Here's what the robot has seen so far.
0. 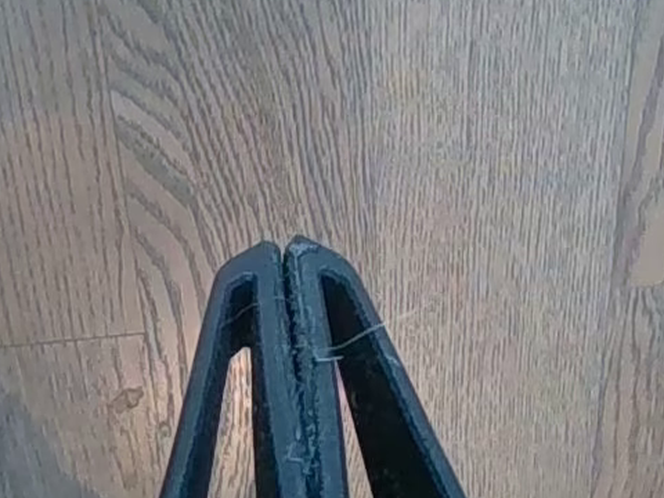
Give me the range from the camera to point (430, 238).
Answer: ~47.0 cm.
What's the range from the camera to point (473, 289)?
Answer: ~48.2 cm.
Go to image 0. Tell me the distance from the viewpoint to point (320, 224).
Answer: ~46.2 cm.
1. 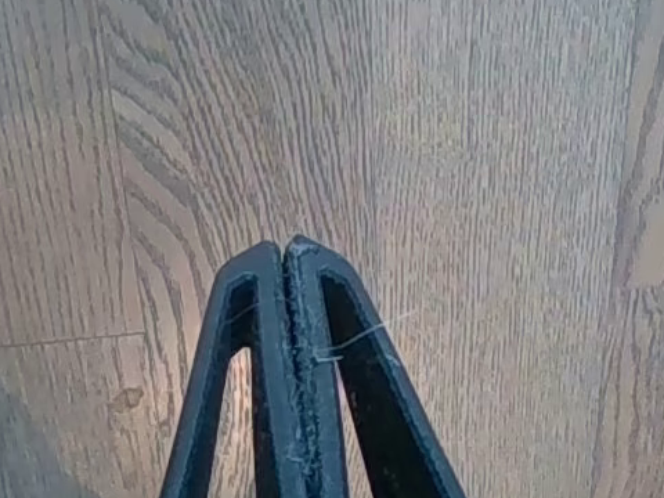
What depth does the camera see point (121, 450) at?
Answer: ~49.3 cm.
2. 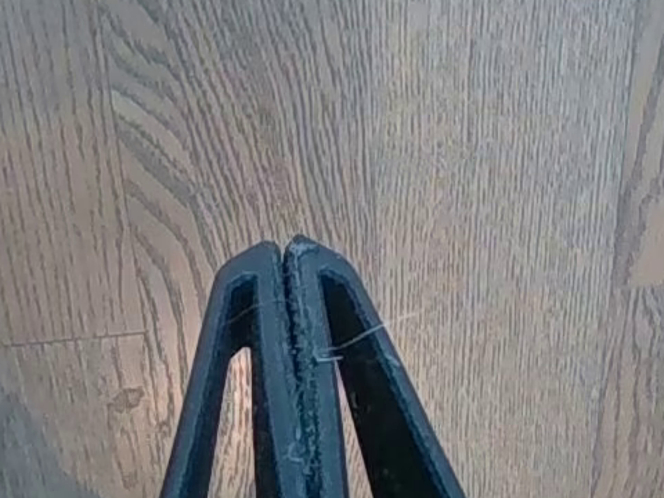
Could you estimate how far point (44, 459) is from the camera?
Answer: ~48.9 cm.
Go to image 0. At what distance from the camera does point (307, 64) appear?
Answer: ~43.3 cm.
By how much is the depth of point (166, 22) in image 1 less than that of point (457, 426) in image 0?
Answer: 9.2 cm.
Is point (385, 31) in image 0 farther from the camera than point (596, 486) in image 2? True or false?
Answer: False.
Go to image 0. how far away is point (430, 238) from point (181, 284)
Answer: ~13.1 cm.
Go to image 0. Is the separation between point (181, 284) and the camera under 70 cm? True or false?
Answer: True.
